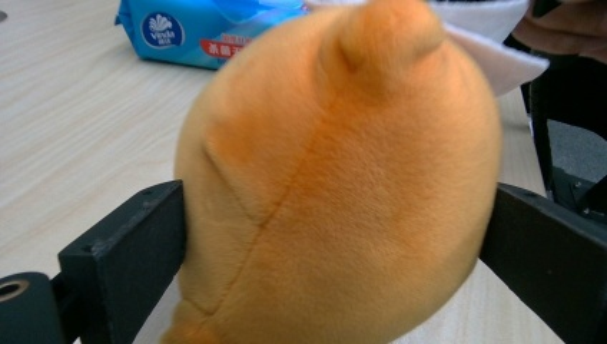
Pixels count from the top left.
[INFO] the surface at <437, 209> z distance from camera: 7 cm
[INFO] 3D distance between the surface at <520, 242> and the surface at <594, 181>: 161 cm
[INFO] distance camera to the surface at <563, 198>: 114 cm
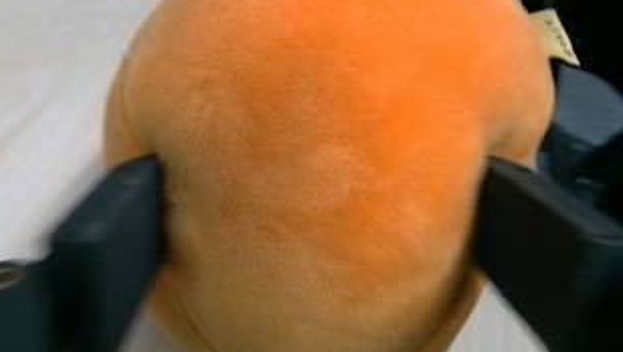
[INFO] the surface at <96, 227> z distance from camera: 6 cm
[INFO] 3D distance between the surface at <164, 239> and the surface at <179, 122>: 2 cm
[INFO] distance camera to the surface at <201, 79>: 8 cm
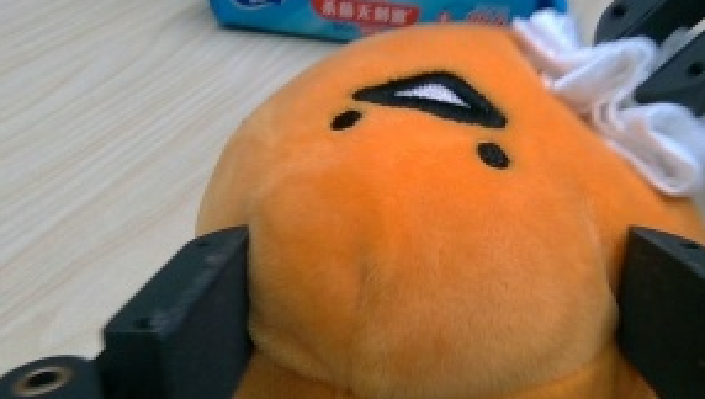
[INFO] the surface at <30, 141> z distance from camera: 25 cm
[INFO] 3D distance between the surface at <368, 242> and the surface at <649, 65>: 8 cm
[INFO] distance camera to the surface at <649, 65>: 11 cm
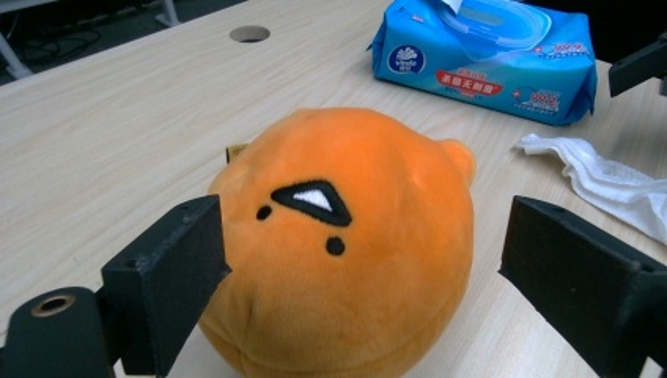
[INFO] the surface at <619, 163> z distance from camera: 29 cm
[INFO] 3D distance between the surface at <70, 174> and the surface at <408, 170>: 26 cm
[INFO] distance camera to the surface at <70, 174>: 26 cm
